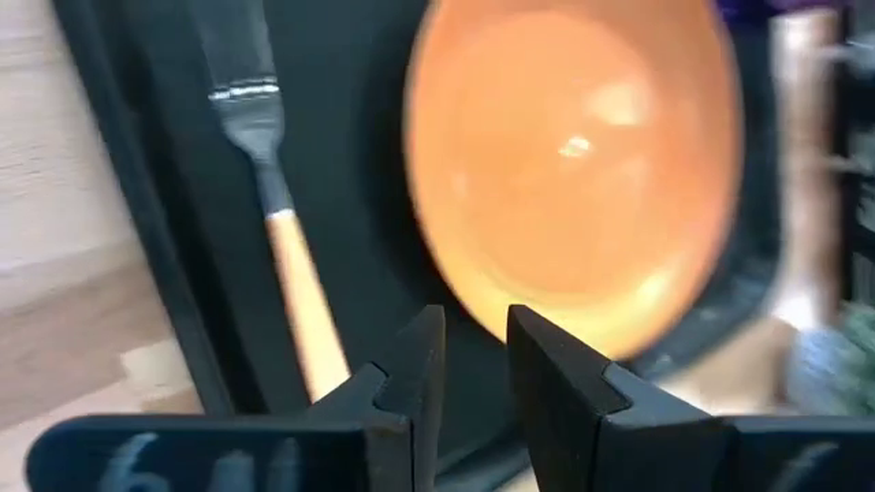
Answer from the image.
end effector to the deeper orange handle at pixel (320, 356) axial: 3.1 inches.
left or right from the jaws to the deeper orange handle at pixel (320, 356): Left.
hand-cam up/down offset from the gripper's centerline to the deeper orange handle at pixel (320, 356): 2.4 inches down.
